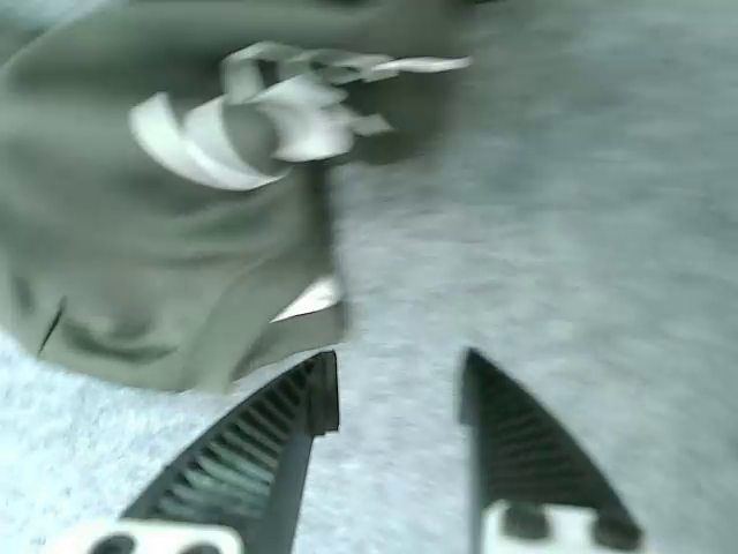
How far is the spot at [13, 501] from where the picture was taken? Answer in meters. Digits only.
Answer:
0.245
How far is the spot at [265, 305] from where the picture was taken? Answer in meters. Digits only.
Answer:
0.204
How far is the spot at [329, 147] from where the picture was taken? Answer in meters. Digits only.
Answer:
0.156
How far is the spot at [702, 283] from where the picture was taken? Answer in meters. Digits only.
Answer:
0.179
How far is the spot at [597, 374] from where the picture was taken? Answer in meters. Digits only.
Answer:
0.192
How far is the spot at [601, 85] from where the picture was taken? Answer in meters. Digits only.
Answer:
0.170
